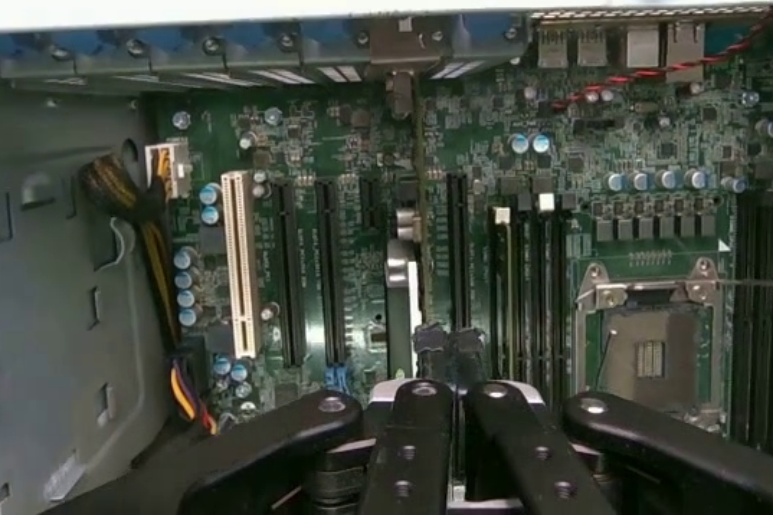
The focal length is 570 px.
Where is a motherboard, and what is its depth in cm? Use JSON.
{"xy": [526, 219], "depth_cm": 26.6}
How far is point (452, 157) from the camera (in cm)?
27.0
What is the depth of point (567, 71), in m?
0.267
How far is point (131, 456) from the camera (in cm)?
23.1
